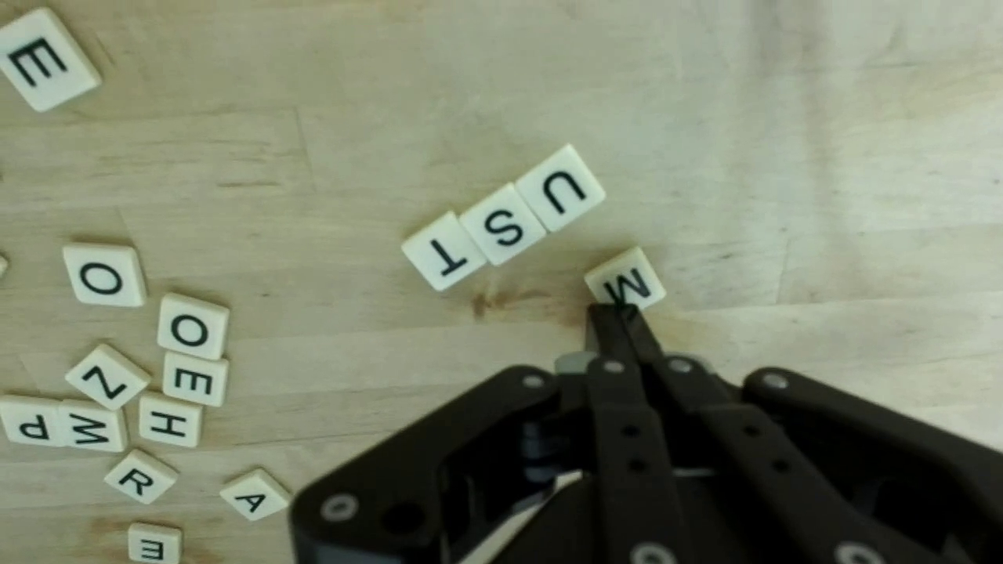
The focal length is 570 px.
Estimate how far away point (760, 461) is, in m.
0.09
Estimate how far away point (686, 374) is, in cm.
12.5
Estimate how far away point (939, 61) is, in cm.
14.5
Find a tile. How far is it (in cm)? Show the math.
Pixel: (440, 249)
Edges: (425, 227), (462, 279)
Apparent size = √((462 − 425)² + (279 − 227)²) = 64 px
Actual size ≈ 1.9 cm
Depth = focal length × actual size / apparent size = 570 × 1.9 / 64 = 16.9 cm
